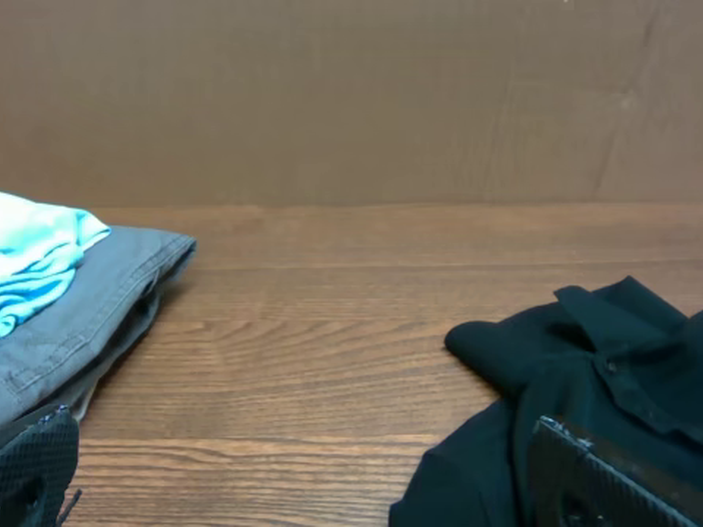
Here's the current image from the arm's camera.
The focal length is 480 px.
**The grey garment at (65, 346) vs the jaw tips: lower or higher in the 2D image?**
higher

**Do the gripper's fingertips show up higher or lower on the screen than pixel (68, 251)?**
lower

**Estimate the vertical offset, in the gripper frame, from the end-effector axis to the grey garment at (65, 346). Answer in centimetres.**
9.9 down

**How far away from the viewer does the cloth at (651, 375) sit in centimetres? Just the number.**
31.8

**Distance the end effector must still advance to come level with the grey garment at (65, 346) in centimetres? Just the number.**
16.6

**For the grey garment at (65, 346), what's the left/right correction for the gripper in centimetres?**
14.7 to the left

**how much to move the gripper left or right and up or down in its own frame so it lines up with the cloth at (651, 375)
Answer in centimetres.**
23.3 to the right, 13.5 down

